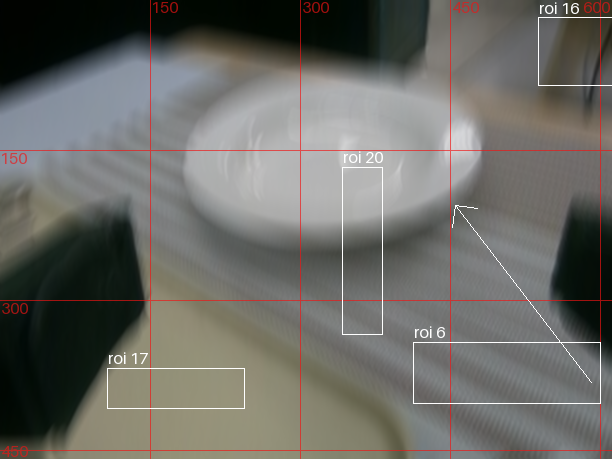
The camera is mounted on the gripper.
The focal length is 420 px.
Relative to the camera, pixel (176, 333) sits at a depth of two hundred thirty-three millimetres.
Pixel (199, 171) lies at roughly two hundred ninety-three millimetres from the camera.
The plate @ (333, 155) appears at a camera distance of three hundred forty millimetres.
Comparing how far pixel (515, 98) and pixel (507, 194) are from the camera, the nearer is pixel (507, 194).
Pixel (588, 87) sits one thousand three hundred eighty-one millimetres from the camera.
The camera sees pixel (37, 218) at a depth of three hundred twenty-one millimetres.
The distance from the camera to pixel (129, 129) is four hundred twenty millimetres.
